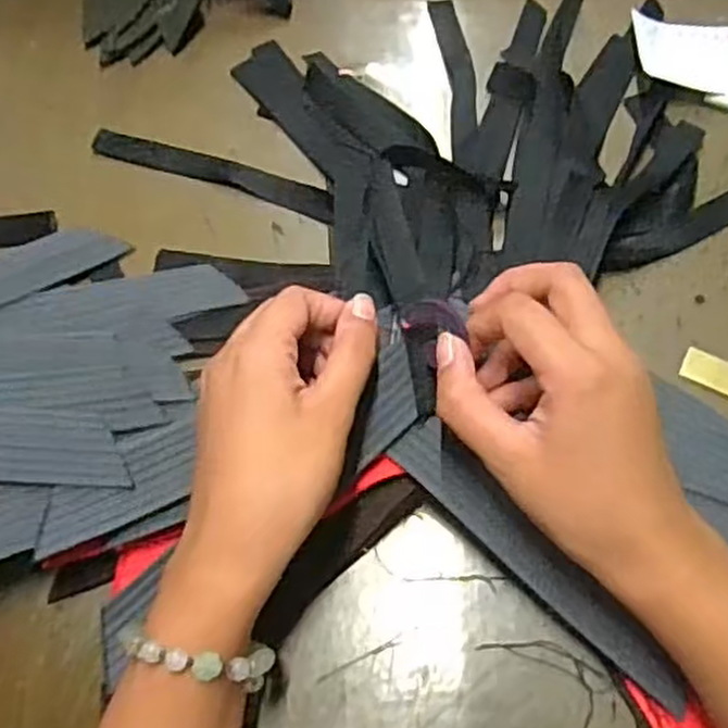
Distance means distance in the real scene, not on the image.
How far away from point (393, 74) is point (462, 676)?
0.335 m

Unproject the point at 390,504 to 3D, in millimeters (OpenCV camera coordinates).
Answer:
(14, 63, 367)

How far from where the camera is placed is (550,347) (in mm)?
301

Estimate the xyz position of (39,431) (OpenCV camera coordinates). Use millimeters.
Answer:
(-142, 30, 382)

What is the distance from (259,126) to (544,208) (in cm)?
18.1

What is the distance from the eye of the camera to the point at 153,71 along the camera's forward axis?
1.654 feet

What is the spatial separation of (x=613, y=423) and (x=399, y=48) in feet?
0.977

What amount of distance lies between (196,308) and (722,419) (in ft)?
0.885

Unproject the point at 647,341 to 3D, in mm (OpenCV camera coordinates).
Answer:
(145, -12, 405)

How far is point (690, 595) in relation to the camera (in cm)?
29.0

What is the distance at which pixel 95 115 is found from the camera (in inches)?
19.49

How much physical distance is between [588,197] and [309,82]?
187 mm

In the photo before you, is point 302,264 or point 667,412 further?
point 302,264

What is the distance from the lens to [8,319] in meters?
0.425

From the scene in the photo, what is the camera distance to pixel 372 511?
1.206 ft

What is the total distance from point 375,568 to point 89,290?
0.206 meters

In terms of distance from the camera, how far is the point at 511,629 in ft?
1.177

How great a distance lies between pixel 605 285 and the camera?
1.381 ft

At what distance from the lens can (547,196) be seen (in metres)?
0.404
